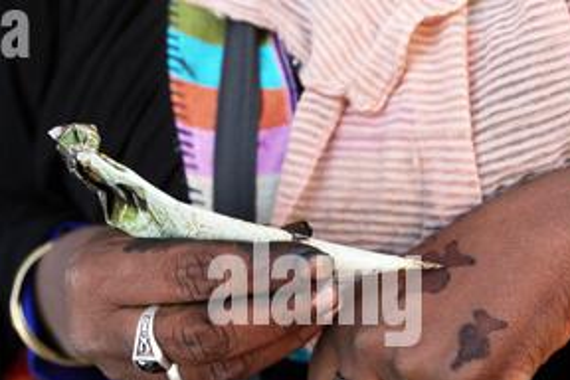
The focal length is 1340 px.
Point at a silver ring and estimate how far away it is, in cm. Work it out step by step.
Pixel: (149, 345)
Edges: (145, 309), (151, 373)
Apparent size = √((151 − 145)² + (373 − 309)²) = 64 px
Real size ≈ 2.2 cm
Depth = focal length × real size ÷ apparent size = 1340 × 2.2 ÷ 64 = 46.1 cm
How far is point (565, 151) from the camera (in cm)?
51.5
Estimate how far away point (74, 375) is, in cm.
63.0
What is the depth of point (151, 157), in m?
0.555
